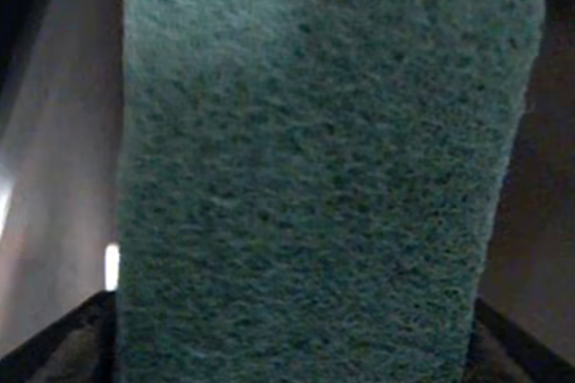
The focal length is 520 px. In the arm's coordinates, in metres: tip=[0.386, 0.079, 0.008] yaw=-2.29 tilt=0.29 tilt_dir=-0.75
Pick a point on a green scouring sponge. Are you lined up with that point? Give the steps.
Green scouring sponge: pixel (332, 35)
Where the gripper would land: (279, 322)
Offset right in the image ~ 0.007 m
Offset up in the image ~ 0.051 m
Image right, in the arm's axes = (cos(yaw), sin(yaw)) = (cos(-2.29), sin(-2.29)) = (-0.659, -0.752)
Image up, in the arm's axes = (-sin(yaw), cos(yaw)) = (0.752, -0.659)
Move = offset right * image right + offset up * image up = 0.007 * (-0.659, -0.752) + 0.051 * (0.752, -0.659) = (0.034, -0.039) m
Target = tip + move = (0.386, 0.079) + (0.034, -0.039) = (0.420, 0.040) m
Length of the move = sqrt(0.034**2 + (-0.039)**2) = 0.052 m
Lined up (within 0.02 m)? 0.052 >= 0.02, so no
